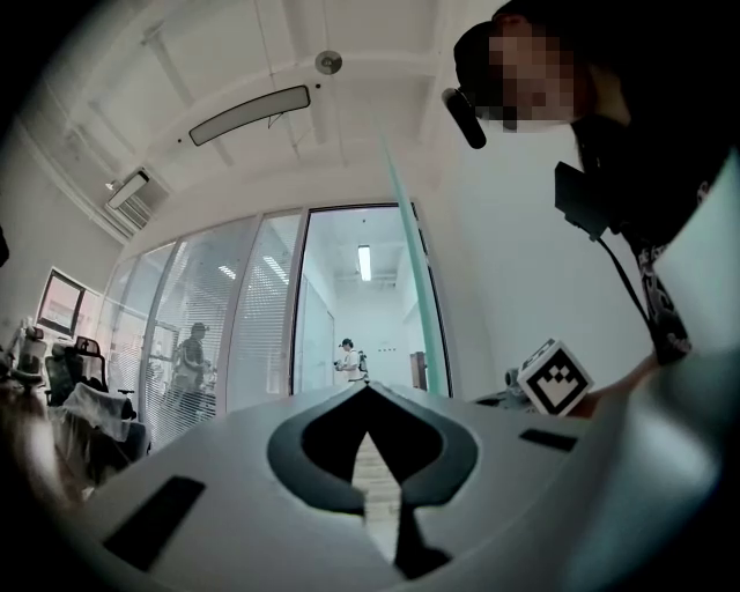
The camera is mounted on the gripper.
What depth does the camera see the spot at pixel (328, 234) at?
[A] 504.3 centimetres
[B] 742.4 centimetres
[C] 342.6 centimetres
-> C
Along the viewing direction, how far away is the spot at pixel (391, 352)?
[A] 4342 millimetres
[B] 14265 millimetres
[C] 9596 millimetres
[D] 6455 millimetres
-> A
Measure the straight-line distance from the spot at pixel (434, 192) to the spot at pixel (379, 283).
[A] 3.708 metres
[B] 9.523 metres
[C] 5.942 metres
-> A
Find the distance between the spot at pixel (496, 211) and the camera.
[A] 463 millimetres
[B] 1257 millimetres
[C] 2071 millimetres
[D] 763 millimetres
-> D
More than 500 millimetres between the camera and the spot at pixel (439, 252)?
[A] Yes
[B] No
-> A
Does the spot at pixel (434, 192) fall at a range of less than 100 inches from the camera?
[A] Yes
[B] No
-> A
